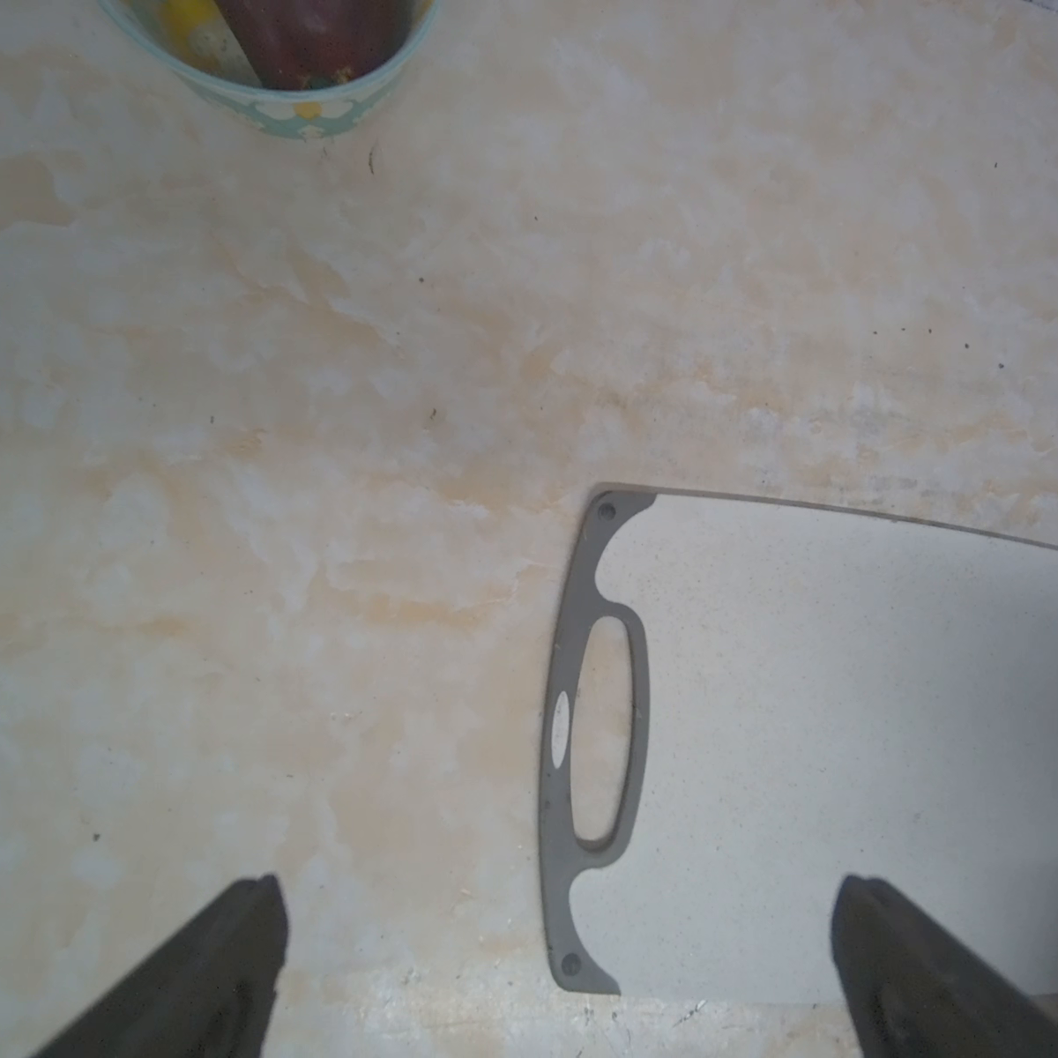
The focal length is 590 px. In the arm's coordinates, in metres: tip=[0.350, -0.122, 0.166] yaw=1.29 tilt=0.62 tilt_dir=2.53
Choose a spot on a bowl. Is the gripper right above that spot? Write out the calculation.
Bowl: at (316, 110)
Spot straight below the gripper: (454, 726)
Offset right in the picture: about -0.053 m
Offset up in the picture: about 0.205 m
Picture right, in the arm's axes = (cos(yaw), sin(yaw)) = (cos(1.29), sin(1.29)) = (0.277, 0.961)
Picture up, in the arm's axes = (-sin(yaw), cos(yaw)) = (-0.961, 0.277)
Move = offset right * picture right + offset up * picture up = -0.053 * (0.277, 0.961) + 0.205 * (-0.961, 0.277) = (-0.212, 0.006) m
Goal = tip + move = (0.350, -0.122) + (-0.212, 0.006) = (0.138, -0.116) m
Length of the move = sqrt((-0.212)^2 + 0.006^2) = 0.212 m
Lined up (within 0.02 m)? 0.212 >= 0.02, so no
